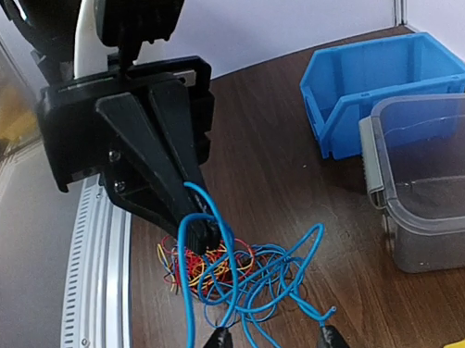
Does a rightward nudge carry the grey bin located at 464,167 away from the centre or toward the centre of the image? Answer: away from the centre
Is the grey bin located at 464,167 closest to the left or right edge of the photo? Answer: right
